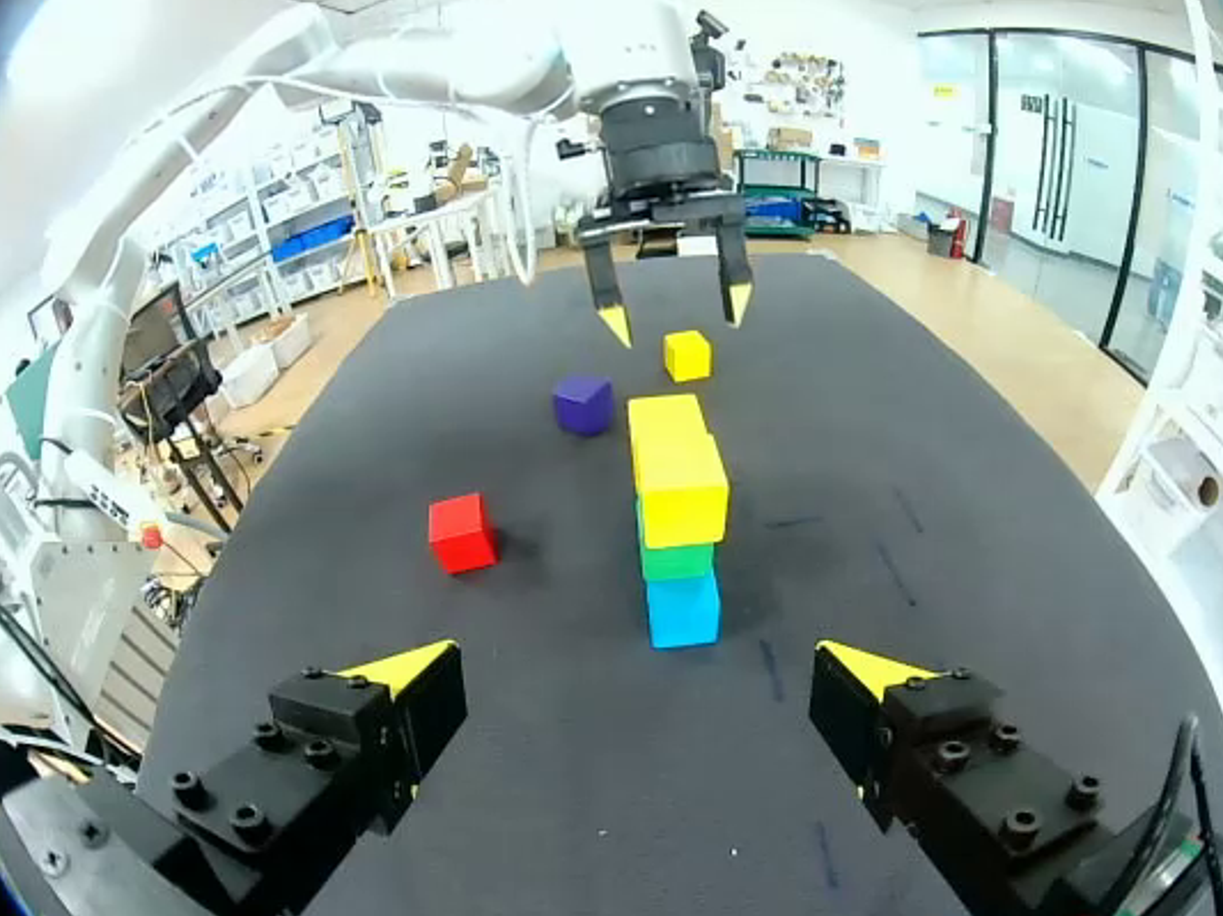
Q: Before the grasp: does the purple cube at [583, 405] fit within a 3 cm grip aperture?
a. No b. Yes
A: a
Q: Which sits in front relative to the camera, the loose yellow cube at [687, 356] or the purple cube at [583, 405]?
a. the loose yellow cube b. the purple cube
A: b
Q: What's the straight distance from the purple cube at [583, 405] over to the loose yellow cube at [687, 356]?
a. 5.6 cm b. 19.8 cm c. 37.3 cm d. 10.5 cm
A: d
